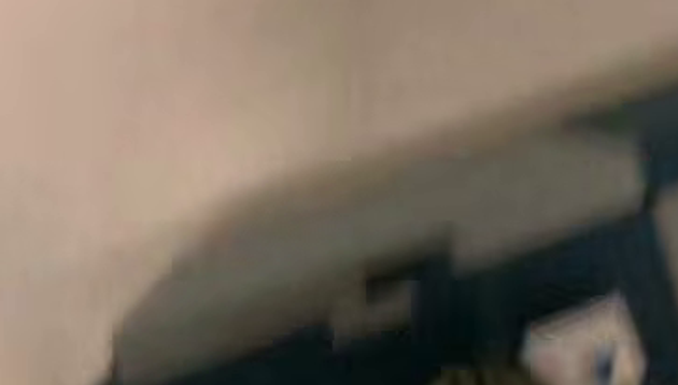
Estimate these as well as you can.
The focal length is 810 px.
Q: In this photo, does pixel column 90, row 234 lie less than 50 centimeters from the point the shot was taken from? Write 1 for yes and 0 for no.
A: 1
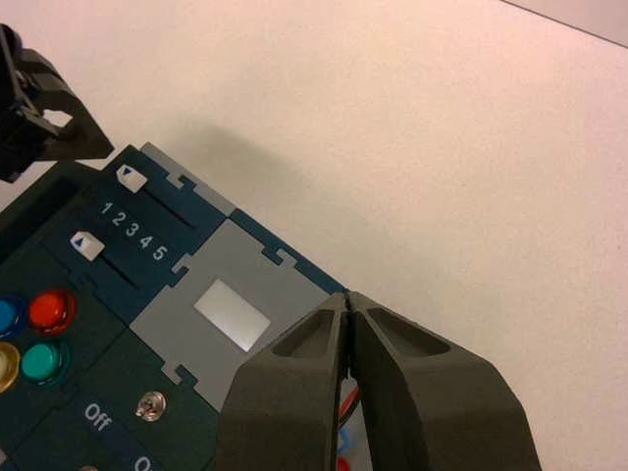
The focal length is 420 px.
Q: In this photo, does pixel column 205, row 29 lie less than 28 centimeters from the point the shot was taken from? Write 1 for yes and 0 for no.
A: 0
